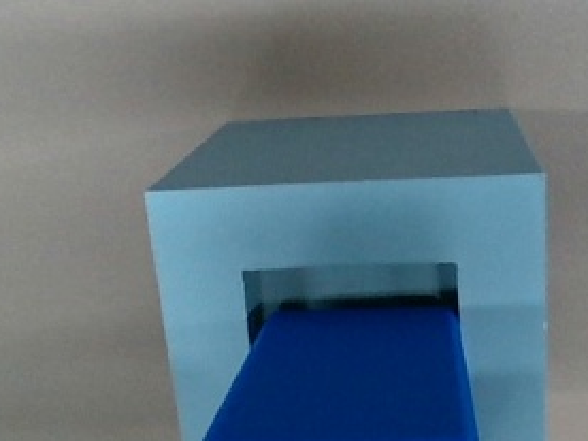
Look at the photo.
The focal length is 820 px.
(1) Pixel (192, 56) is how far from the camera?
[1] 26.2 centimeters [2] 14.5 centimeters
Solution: 1
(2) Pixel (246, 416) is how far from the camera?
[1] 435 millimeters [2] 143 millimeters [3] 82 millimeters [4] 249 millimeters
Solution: 2
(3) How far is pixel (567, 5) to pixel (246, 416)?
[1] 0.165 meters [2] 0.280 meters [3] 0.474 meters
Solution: 1
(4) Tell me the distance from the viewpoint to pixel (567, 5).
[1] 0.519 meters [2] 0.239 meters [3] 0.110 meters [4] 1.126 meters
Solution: 2
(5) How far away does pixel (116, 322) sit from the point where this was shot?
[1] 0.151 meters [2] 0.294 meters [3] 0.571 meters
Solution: 2
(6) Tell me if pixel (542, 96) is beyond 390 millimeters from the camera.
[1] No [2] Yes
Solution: 1
